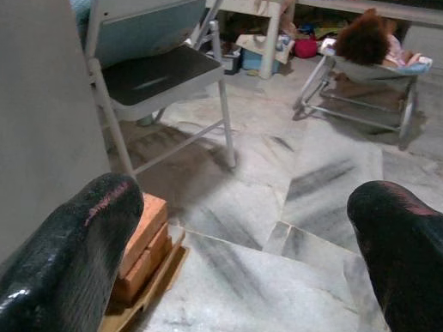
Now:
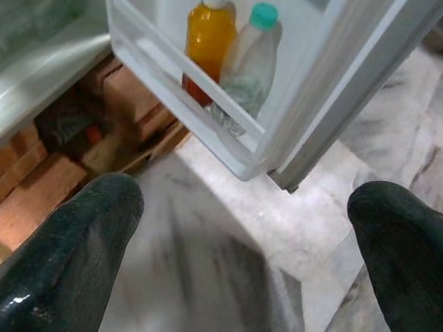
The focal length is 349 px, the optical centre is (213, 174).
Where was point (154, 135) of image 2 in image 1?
[143, 284]
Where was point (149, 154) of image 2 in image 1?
[142, 306]
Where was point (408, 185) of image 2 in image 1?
hidden
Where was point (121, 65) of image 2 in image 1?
hidden
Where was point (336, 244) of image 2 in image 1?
out of view
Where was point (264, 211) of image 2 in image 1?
[269, 329]
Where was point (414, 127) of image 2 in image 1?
hidden
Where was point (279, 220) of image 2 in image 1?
out of view
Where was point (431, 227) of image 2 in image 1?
on the gripper
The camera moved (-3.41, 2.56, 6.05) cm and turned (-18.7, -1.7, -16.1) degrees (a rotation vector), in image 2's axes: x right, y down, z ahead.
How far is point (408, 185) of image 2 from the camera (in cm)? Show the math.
Same point in image 1: hidden, so can't triangulate
Depth: about 98.1 cm
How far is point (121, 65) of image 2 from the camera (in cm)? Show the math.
Same point in image 1: hidden, so can't triangulate
Depth: about 71.6 cm
